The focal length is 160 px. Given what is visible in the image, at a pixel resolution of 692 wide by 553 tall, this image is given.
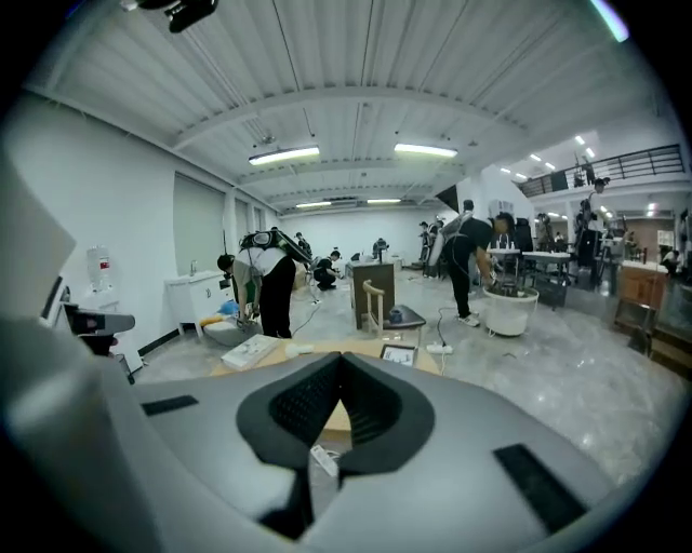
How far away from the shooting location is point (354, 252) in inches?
192.72

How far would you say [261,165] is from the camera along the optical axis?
9.283 ft

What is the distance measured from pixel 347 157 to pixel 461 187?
3168mm

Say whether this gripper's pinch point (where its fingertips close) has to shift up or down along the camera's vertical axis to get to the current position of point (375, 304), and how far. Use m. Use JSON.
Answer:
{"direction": "down", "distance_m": 0.301}

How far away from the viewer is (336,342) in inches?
32.94

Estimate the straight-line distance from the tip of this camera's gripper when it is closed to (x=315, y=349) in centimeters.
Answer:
77.2

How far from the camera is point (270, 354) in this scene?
2.412 feet

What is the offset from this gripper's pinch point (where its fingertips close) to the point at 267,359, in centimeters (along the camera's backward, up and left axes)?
(-59.5, -37.1, 37.1)

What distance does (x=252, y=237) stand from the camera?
1.448m

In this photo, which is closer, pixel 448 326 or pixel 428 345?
pixel 428 345

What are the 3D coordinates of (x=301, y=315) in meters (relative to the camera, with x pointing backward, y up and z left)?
(-2.409, -0.661, 0.670)

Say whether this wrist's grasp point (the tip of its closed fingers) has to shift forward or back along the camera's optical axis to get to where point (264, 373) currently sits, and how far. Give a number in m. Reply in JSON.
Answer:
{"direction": "back", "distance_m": 0.030}

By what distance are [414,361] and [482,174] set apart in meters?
4.479

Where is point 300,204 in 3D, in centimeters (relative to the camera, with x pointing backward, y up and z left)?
(-458.3, 204.3, 134.1)

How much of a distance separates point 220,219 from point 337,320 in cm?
330.1

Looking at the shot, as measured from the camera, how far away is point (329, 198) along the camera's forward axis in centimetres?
460.0

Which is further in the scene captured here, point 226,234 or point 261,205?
point 261,205

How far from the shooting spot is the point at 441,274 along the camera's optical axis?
4.298 m

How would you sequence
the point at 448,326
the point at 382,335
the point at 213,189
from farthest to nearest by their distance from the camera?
the point at 213,189 → the point at 448,326 → the point at 382,335

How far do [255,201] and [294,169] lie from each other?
188.7cm

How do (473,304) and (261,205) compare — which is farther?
(261,205)

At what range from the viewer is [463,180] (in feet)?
11.191

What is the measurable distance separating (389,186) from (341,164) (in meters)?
2.041

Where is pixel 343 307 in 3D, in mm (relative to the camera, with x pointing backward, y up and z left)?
(-2654, -569, 27)

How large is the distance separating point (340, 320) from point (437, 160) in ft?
13.323

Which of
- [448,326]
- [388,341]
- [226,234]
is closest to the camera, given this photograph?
[388,341]

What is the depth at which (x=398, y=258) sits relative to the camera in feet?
16.374
